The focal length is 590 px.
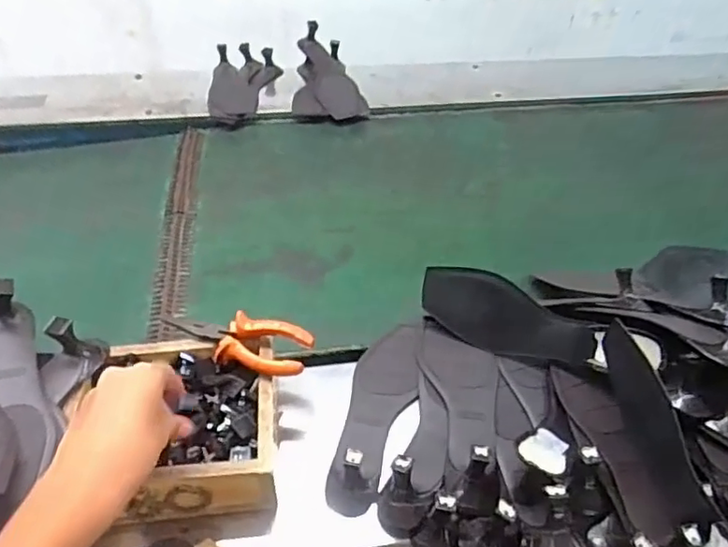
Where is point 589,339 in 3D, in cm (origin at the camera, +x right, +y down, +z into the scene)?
(22.5, 6.6, 58.2)

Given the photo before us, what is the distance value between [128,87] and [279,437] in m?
0.81

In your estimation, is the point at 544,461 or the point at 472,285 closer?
the point at 544,461

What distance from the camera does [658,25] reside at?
6.686 feet

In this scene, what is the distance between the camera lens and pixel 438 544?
0.49 metres

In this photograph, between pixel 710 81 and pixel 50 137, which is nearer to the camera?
pixel 50 137

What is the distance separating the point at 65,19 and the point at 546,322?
201.8 centimetres

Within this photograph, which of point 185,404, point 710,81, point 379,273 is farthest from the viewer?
point 710,81

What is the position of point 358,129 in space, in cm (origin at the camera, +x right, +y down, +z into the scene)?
(-0.9, -25.8, 104.9)

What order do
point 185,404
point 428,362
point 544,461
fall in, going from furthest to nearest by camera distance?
point 428,362 > point 185,404 > point 544,461

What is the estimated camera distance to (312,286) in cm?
76.9

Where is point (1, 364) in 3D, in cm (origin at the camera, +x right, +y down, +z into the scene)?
(-31.1, 7.8, 50.3)

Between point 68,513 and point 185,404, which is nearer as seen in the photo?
point 68,513

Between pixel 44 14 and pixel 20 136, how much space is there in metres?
1.23

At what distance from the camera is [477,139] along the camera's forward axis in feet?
3.54

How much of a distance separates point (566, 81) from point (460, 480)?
970mm

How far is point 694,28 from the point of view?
6.675ft

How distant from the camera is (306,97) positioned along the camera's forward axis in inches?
42.83

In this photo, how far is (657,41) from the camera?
2.05 meters

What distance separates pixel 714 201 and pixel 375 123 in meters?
0.57

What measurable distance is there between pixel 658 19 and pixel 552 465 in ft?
6.75

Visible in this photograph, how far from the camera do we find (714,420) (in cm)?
52.3

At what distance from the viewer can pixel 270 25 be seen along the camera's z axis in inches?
91.52
